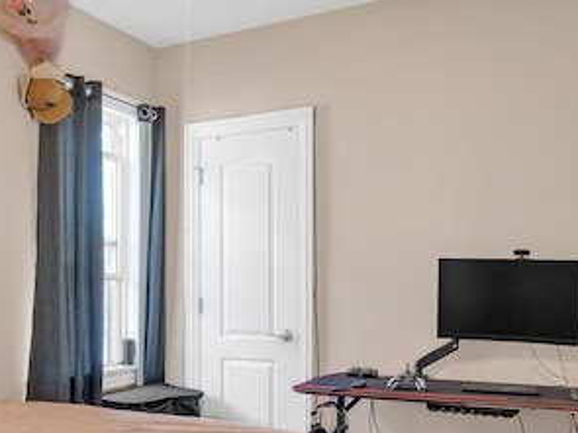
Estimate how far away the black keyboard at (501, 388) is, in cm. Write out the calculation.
Edges: (461, 387), (541, 391)
True size ≈ 35.3 cm
Apparent size = √((541 - 461)² + (391 - 387)²) = 80 px
Focal length ≈ 690 px
Distance from the camera = focal length × true size / apparent size = 690 × 35.3 / 80 = 304.5 cm
